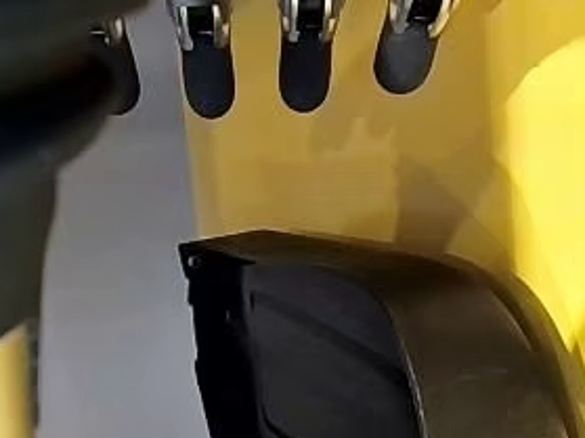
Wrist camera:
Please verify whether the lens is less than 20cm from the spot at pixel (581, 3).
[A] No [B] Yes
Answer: [B] Yes
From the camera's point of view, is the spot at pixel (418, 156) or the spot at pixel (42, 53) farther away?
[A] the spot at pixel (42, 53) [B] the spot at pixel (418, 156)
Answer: [B] the spot at pixel (418, 156)
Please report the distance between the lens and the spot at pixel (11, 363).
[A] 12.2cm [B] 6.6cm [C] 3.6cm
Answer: [B] 6.6cm
